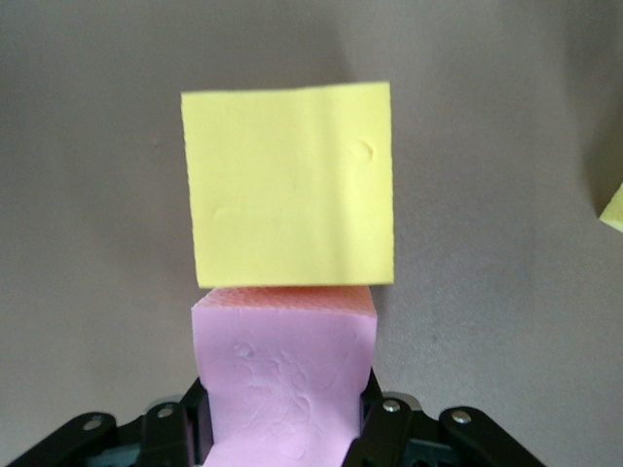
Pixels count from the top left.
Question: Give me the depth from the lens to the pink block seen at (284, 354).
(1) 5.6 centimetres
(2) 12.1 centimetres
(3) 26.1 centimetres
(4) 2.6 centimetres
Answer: 2

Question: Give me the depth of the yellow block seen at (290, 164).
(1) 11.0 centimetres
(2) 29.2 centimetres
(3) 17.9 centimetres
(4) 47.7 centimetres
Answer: 1

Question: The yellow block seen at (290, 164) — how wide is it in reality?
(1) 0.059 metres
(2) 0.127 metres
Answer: 1

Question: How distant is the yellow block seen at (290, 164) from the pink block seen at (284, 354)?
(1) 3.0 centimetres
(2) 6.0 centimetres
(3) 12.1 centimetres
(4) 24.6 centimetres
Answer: 2

